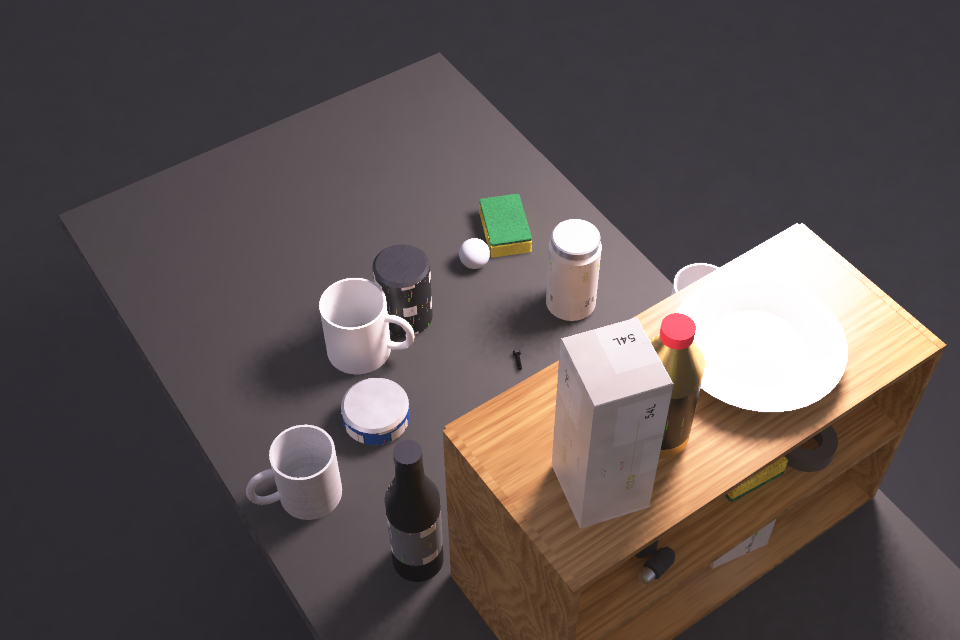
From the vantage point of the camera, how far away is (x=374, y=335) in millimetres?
1557

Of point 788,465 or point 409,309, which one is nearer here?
point 788,465

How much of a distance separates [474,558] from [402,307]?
40.6cm

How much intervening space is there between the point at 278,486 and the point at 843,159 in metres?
1.887

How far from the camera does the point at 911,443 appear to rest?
2375 millimetres

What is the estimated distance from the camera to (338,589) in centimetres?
141.2

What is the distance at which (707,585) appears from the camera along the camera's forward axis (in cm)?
140.2

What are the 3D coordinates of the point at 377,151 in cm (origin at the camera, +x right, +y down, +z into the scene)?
(-15.6, -25.7, 186.8)

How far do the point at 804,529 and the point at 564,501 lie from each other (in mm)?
443

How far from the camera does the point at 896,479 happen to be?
2325mm

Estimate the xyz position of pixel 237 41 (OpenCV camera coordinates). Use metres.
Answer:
(-0.626, -0.719, 3.159)

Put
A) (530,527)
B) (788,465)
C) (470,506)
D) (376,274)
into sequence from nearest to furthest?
(530,527) < (470,506) < (788,465) < (376,274)

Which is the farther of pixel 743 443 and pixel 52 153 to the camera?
pixel 52 153

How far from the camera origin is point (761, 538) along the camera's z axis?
1.412 meters

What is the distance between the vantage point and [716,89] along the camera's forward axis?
3028 mm

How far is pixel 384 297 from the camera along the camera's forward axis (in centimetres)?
156.2

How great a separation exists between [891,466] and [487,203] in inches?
42.19
